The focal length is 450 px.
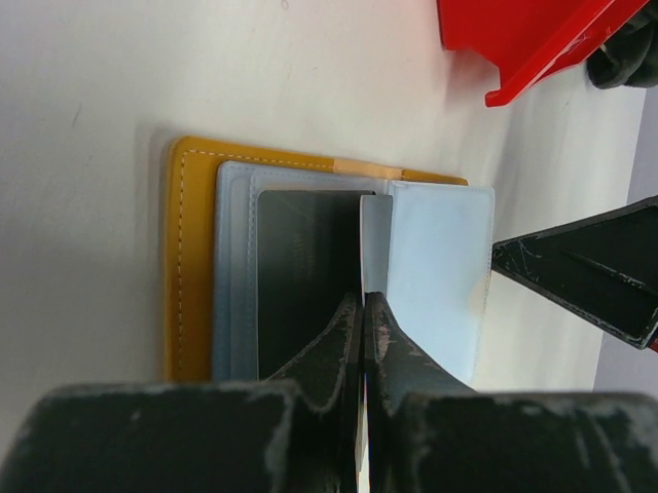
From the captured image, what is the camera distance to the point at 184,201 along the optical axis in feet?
0.37

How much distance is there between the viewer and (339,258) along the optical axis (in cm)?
15.6

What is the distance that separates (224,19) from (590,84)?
0.40 meters

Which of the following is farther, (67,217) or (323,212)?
(323,212)

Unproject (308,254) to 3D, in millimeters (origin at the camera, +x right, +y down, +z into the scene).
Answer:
(-6, 3, 144)

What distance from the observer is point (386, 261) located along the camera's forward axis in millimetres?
172

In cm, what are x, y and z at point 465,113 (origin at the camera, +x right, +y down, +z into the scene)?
(6.8, -6.7, 21.7)

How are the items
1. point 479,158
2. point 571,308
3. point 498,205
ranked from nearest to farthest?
point 571,308 < point 479,158 < point 498,205

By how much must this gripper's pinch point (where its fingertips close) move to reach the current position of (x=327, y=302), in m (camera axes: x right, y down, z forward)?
(-0.012, 0.000, 0.005)

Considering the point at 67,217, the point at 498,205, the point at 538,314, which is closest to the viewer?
the point at 67,217

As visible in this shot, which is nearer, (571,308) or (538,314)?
(571,308)

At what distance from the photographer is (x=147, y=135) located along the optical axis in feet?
0.35

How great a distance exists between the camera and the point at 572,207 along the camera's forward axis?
391 mm

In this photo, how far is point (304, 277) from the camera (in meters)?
0.14

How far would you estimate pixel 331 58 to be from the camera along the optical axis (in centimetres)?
14.5

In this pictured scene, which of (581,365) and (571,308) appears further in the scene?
(581,365)

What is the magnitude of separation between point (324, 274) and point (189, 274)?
1.90 inches

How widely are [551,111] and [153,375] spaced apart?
32.1 centimetres

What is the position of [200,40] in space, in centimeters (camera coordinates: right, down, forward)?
(-3.1, -5.1, 11.2)

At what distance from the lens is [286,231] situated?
137 mm

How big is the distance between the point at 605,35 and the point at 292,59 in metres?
0.19

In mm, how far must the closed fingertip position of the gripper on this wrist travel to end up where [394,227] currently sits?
39

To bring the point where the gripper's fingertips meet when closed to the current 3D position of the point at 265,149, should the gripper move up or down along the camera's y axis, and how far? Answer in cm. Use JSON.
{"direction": "up", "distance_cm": 4.7}

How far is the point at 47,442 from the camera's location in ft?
0.11

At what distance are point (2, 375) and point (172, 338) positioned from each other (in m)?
0.03

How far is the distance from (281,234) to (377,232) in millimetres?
45

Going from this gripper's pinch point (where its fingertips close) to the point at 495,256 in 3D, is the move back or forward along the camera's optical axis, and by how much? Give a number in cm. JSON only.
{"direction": "forward", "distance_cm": 6.8}
